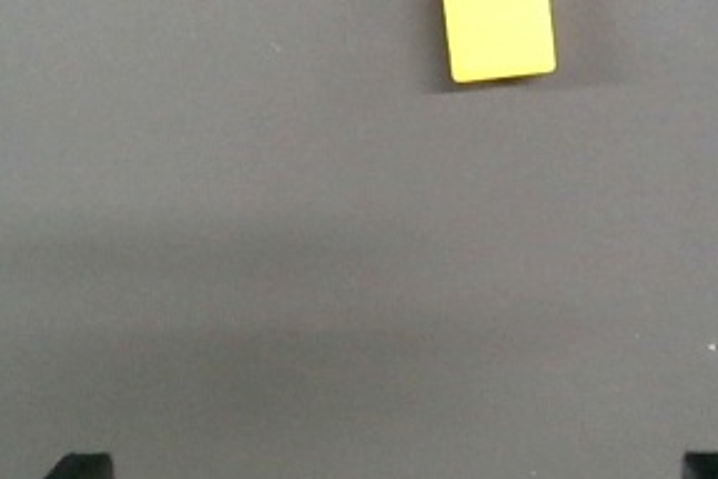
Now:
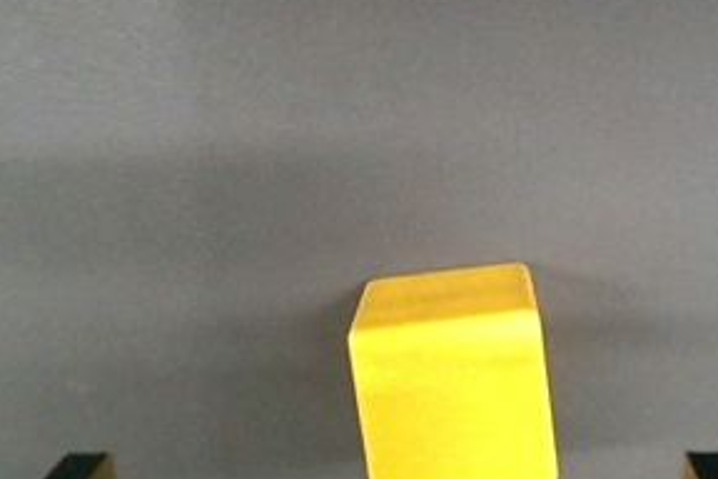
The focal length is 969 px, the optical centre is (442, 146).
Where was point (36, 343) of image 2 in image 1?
[255, 23]
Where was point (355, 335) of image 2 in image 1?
out of view
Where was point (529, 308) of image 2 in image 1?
out of view
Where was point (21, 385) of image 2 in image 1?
[246, 49]
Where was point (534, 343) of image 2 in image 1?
out of view
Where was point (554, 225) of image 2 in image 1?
out of view
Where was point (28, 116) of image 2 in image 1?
out of view
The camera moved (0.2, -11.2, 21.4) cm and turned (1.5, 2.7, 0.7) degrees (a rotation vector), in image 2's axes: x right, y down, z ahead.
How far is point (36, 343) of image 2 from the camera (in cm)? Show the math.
Match in image 1: (255, 23)
Lens distortion: small
Corrected for the turn = (255, 23) rotated by (-1.5, -2.7, -0.7) degrees = (206, 50)
Shift in y = 50 − 343 = -293 px
Pixels from centre = 50 − 146 = -96 px
Depth = (focal length × move down − pixels from centre × move ahead) ÷ shift = (969 × (-11.2) − (-96) × 21.4) ÷ (-293) = (-10852.8 − (-2054.4)) ÷ (-293) = -8798.4 ÷ (-293) = 30.0 cm
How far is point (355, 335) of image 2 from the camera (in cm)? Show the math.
Match in image 1: out of view, so can't triangulate
Depth ≈ 24.6 cm
